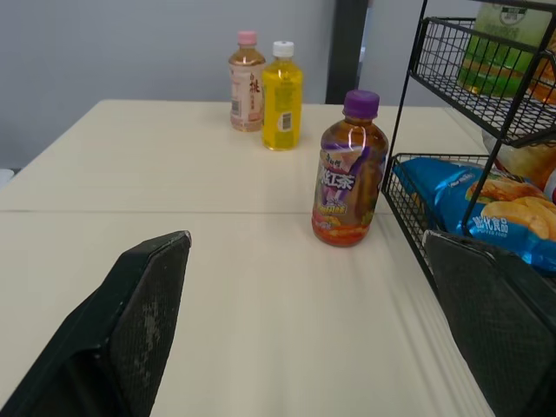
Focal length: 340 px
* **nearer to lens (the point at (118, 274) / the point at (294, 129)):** point at (118, 274)
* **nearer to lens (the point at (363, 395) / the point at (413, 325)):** point at (363, 395)
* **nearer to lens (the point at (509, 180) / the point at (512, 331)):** point at (512, 331)
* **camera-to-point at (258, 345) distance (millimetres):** 266
